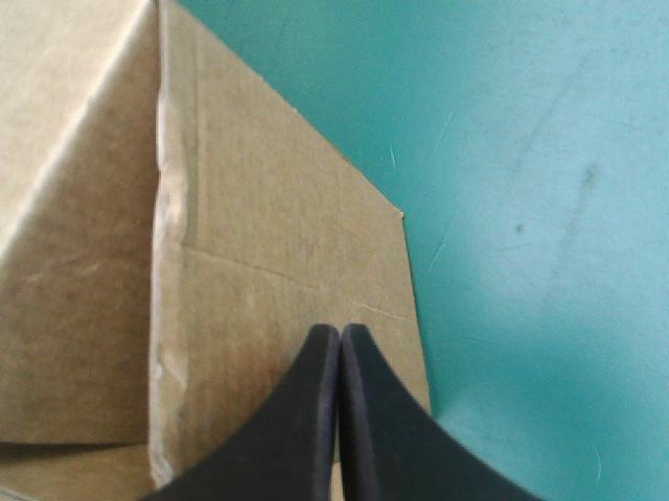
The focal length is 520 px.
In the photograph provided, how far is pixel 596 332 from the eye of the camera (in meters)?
0.23

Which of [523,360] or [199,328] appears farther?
[523,360]

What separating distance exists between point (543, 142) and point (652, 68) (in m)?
0.06

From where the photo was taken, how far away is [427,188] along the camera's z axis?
26.8 centimetres

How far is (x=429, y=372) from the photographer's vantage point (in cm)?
25.1

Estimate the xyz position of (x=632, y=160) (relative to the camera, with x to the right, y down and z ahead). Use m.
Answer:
(0.133, -0.030, 0.232)

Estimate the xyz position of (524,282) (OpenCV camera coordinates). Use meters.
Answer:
(0.089, 0.026, 0.241)

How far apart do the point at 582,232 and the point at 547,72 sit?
3.15 inches

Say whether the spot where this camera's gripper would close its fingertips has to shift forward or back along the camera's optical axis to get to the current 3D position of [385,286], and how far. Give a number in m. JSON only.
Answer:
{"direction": "forward", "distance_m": 0.096}

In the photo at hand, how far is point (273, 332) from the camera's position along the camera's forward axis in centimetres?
12.5

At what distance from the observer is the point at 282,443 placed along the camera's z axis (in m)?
0.07

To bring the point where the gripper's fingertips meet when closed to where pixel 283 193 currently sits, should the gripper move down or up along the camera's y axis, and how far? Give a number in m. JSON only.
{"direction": "up", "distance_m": 0.041}

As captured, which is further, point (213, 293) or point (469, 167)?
point (469, 167)

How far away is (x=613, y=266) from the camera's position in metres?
0.23

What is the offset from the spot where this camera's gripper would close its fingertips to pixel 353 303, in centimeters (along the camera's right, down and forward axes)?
(0.6, -0.5, 5.7)

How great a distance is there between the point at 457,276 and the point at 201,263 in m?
0.17

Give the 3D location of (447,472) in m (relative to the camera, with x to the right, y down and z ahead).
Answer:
(0.014, 0.031, 0.066)

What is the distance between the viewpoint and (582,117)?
0.799 feet

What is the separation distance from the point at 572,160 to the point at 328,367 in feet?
0.63

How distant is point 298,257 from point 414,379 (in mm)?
118

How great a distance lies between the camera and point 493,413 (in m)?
0.24

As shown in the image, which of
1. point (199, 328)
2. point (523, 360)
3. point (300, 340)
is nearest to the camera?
point (199, 328)

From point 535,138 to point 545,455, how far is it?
5.67 inches

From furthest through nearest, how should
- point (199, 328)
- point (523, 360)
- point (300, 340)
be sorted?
point (523, 360), point (300, 340), point (199, 328)

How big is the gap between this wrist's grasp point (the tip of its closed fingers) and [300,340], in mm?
17

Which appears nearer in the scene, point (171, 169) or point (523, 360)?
point (171, 169)

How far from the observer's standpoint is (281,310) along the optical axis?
0.13 meters
